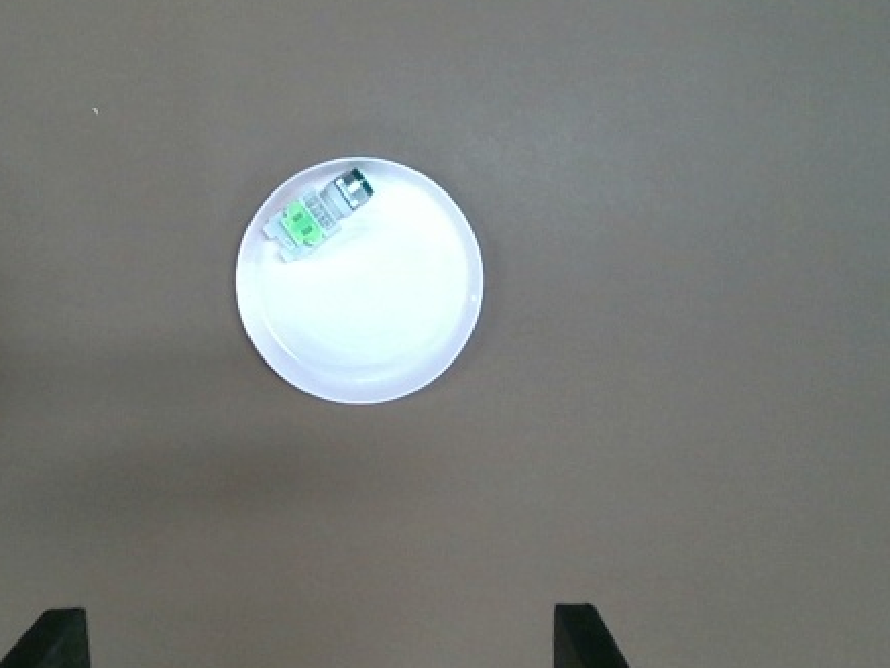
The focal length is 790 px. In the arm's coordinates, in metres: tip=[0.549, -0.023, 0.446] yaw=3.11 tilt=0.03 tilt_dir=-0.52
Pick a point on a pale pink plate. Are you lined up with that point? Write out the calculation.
Pale pink plate: at (381, 328)
Going straight down, the gripper lands at: (368, 349)
Gap right in the image ~ 0.011 m
Gap up in the image ~ 0.015 m
Image right, in the arm's axes = (cos(yaw), sin(yaw)) = (cos(3.11), sin(3.11)) = (-1.000, 0.032)
Image up, in the arm's axes = (-sin(yaw), cos(yaw)) = (-0.032, -1.000)
Move = gap right * image right + gap up * image up = 0.011 * (-1.000, 0.032) + 0.015 * (-0.032, -1.000) = (-0.011, -0.015) m
Goal = tip + move = (0.549, -0.023) + (-0.011, -0.015) = (0.538, -0.038) m
Length of the move = sqrt((-0.011)**2 + (-0.015)**2) = 0.019 m
Lined up (within 0.02 m)? 0.019 < 0.02, so yes
